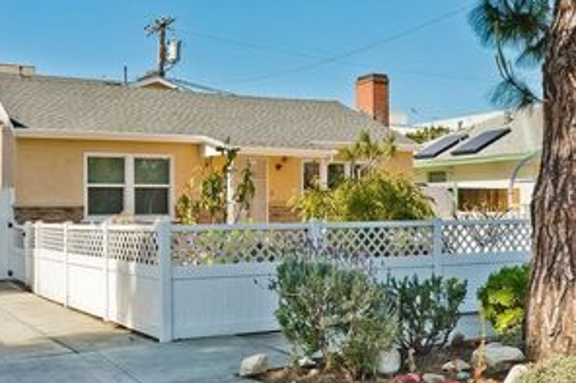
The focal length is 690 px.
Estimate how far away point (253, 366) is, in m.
6.125
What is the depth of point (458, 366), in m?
5.797
